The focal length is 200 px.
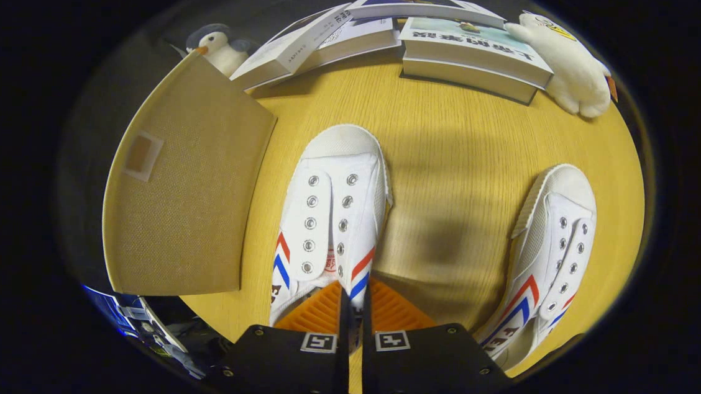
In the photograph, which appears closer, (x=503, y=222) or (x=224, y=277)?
(x=503, y=222)

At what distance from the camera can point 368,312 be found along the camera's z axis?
92mm

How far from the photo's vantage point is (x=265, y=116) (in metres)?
0.233

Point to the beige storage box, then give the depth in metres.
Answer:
[182,190], 0.138 metres

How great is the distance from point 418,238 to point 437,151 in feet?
0.335

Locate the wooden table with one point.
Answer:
(449, 141)

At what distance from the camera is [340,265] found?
128 mm

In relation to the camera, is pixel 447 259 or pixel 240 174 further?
pixel 240 174

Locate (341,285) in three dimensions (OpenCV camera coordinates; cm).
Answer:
(-0.6, 6.8, 12.4)

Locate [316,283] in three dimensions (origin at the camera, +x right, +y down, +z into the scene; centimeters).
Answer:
(-2.5, 7.3, 13.6)

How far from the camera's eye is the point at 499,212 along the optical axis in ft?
0.511

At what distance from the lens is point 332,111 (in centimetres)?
24.3

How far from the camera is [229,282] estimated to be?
19.9 cm

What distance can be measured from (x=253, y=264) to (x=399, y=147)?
0.766 feet

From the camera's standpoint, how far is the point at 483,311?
5.29 inches

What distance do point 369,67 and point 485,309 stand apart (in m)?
0.381

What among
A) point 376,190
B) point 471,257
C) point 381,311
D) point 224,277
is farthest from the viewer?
point 224,277

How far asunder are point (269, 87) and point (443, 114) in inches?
12.02

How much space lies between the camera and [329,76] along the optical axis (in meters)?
0.266
